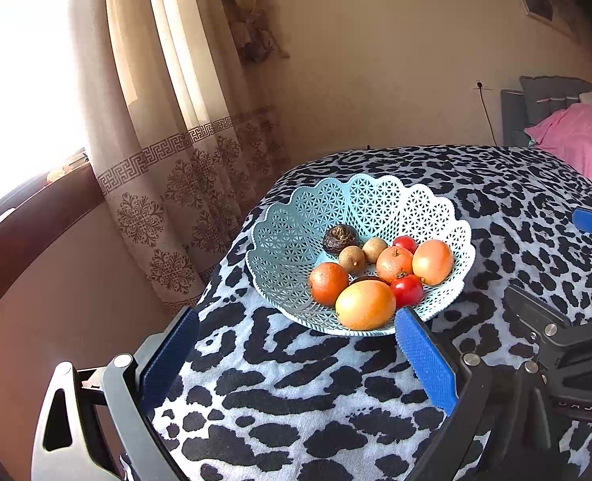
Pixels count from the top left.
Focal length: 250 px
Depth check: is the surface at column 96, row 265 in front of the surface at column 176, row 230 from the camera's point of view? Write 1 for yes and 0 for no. 1
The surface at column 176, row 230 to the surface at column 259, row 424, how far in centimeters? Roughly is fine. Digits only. 60
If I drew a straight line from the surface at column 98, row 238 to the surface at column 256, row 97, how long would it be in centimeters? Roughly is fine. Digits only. 129
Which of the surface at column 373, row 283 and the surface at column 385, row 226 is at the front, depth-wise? surface at column 373, row 283
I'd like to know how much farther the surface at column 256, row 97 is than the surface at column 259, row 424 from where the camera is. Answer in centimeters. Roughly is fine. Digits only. 122
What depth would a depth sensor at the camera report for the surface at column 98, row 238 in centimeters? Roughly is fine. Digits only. 45
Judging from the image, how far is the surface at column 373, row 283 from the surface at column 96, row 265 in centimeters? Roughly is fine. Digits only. 59
